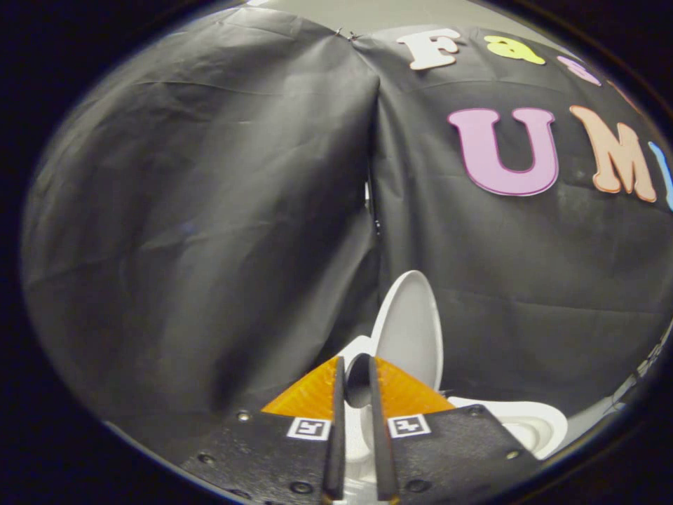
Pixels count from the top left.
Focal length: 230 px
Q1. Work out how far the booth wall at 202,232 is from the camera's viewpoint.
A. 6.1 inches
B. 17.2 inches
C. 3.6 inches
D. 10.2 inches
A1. D

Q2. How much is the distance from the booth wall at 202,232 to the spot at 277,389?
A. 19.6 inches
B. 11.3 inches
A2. B

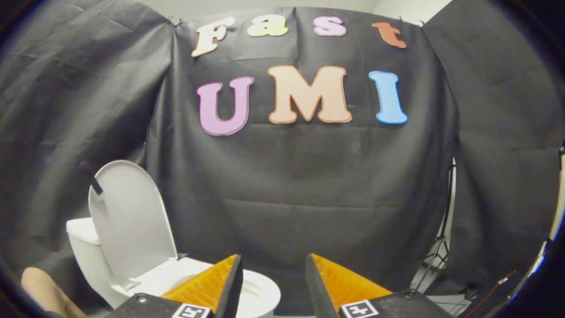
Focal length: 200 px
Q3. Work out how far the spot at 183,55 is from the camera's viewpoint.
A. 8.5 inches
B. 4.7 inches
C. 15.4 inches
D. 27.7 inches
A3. D

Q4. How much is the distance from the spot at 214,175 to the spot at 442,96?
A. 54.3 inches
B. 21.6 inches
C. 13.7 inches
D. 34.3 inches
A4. D

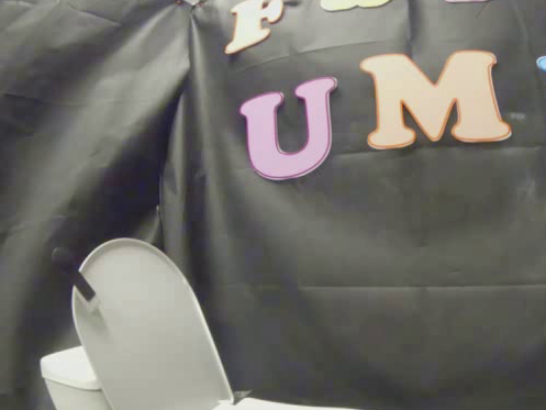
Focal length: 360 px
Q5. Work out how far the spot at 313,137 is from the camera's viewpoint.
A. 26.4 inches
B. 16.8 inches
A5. A

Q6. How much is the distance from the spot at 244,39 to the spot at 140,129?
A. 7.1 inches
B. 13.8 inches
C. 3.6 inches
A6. B

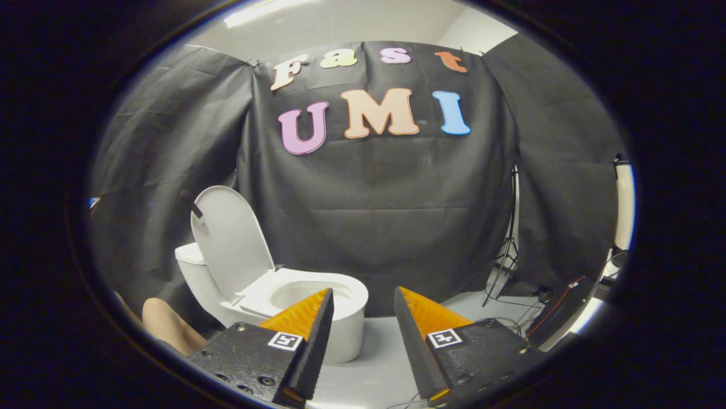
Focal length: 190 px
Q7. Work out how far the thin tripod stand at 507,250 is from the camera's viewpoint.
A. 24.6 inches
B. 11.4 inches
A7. A

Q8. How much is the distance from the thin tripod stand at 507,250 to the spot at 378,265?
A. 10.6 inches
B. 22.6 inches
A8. B

